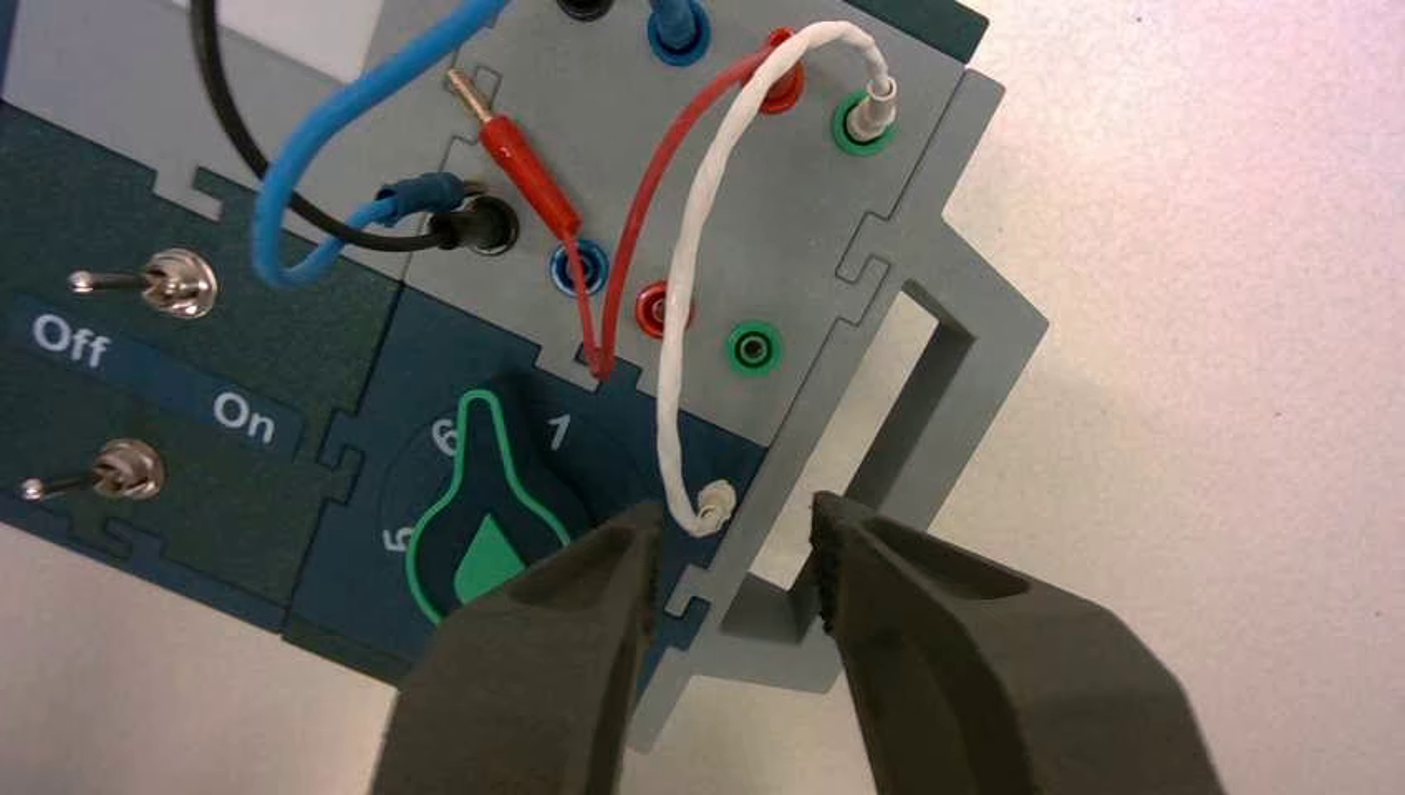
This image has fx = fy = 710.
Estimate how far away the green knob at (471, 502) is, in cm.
16.7
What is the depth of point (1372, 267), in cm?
24.4
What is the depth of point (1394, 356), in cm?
25.1
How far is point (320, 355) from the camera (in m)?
0.176
